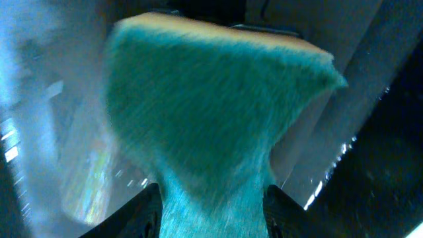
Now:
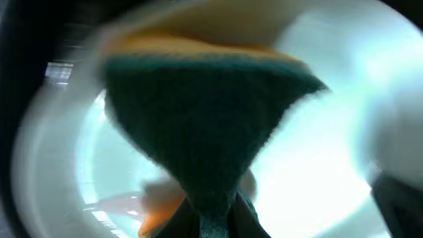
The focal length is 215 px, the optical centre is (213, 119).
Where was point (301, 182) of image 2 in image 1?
out of view
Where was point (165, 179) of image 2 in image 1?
out of view
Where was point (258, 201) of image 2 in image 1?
out of view
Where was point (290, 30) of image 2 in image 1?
out of view
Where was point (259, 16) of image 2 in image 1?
out of view
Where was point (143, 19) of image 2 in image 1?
out of view
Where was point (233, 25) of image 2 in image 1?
out of view
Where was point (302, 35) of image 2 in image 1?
out of view
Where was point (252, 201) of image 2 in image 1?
out of view
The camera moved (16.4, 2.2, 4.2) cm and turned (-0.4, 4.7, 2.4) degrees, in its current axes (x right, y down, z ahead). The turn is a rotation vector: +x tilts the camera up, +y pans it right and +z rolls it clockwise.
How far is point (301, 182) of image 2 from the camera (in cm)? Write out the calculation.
In image 1: out of view, so can't triangulate
Depth ~ 13.1 cm
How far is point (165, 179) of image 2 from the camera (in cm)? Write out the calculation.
In image 1: out of view, so can't triangulate
Depth ~ 11.1 cm
